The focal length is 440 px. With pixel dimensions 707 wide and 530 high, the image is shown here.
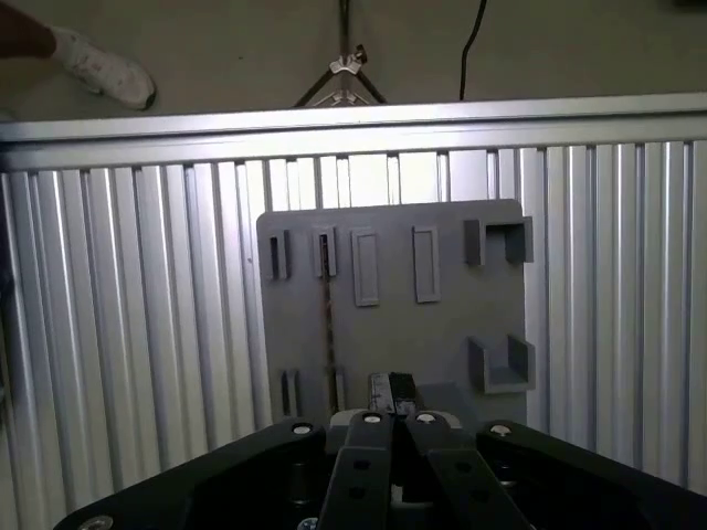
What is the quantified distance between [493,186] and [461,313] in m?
0.104

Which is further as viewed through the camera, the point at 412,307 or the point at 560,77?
the point at 560,77

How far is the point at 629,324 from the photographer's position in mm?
356

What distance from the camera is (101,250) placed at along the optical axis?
0.340 metres

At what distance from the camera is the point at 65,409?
13.74 inches

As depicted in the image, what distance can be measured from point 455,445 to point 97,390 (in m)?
0.340

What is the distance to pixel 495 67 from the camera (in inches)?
43.64

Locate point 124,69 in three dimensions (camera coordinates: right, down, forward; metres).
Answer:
(-0.557, -0.486, 1.046)

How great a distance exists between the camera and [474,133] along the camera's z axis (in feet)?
1.118

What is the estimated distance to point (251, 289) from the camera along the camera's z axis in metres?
0.347

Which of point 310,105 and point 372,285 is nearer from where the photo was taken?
point 372,285

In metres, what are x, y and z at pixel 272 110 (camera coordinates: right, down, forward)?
(-0.063, -0.121, 0.333)

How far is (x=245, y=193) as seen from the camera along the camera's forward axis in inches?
13.39

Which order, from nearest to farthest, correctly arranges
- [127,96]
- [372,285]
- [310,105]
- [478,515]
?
[478,515] → [372,285] → [310,105] → [127,96]

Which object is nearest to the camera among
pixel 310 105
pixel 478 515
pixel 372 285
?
pixel 478 515

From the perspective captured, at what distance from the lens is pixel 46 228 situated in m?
0.337

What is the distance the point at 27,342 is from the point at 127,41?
3.283ft

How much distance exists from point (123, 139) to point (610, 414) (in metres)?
0.453

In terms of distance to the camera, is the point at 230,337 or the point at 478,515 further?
the point at 230,337

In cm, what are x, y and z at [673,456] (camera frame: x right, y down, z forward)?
(27.1, 15.9, 36.7)

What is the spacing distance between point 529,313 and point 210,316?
10.10 inches

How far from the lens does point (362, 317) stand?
34.1cm

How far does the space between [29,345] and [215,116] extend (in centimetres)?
23.5
